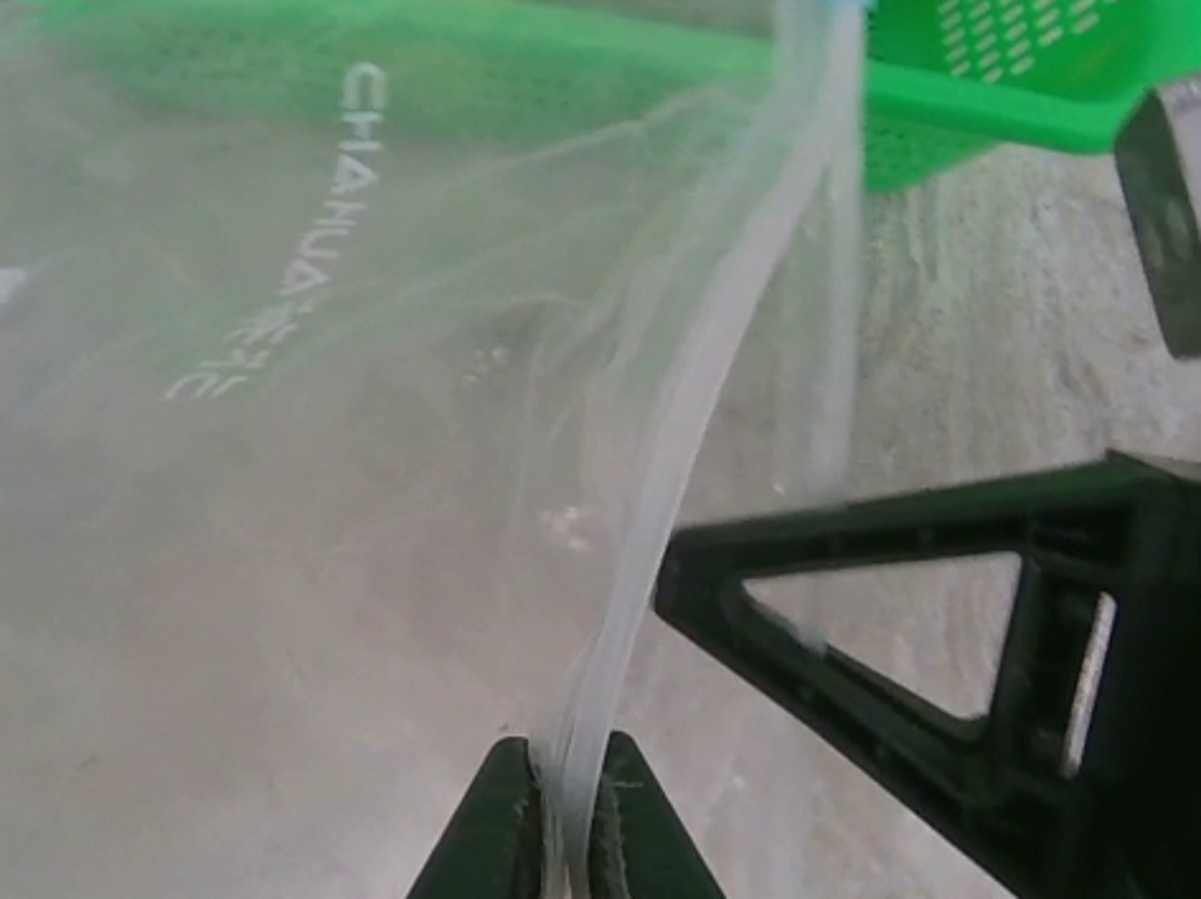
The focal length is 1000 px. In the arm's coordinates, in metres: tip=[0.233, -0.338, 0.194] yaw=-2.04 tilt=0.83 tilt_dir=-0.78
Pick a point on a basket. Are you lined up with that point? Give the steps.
Basket: at (1070, 1)
Where the gripper would land if it went straight down: (343, 766)
Error right in the image ≈ 0.220 m
Error up in the image ≈ 0.242 m
Image right, in the arm's axes = (cos(yaw), sin(yaw)) = (cos(-2.04), sin(-2.04)) = (-0.452, -0.892)
Image up, in the arm's axes = (-sin(yaw), cos(yaw)) = (0.892, -0.452)
Move = error right × image right + error up × image up = 0.220 × (-0.452, -0.892) + 0.242 × (0.892, -0.452) = (0.116, -0.306) m
Goal = tip + move = (0.233, -0.338) + (0.116, -0.306) = (0.349, -0.644) m
Distance to move = √(0.116² + (-0.306)²) = 0.327 m
Lined up (within 0.02 m)? 0.327 ≥ 0.02, so no
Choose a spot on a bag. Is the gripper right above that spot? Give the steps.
Bag: at (239, 344)
Where the gripper would land if it went straight down: (343, 766)
Error right in the image ≈ -0.035 m
Error up in the image ≈ 0.118 m
Image right, in the arm's axes = (cos(yaw), sin(yaw)) = (cos(-2.04), sin(-2.04)) = (-0.452, -0.892)
Image up, in the arm's axes = (-sin(yaw), cos(yaw)) = (0.892, -0.452)
Move = error right × image right + error up × image up = -0.035 × (-0.452, -0.892) + 0.118 × (0.892, -0.452) = (0.121, -0.022) m
Goal = tip + move = (0.233, -0.338) + (0.121, -0.022) = (0.354, -0.360) m
Distance to move = √(0.121² + (-0.022)²) = 0.123 m
Lined up (within 0.02 m)? 0.123 ≥ 0.02, so no
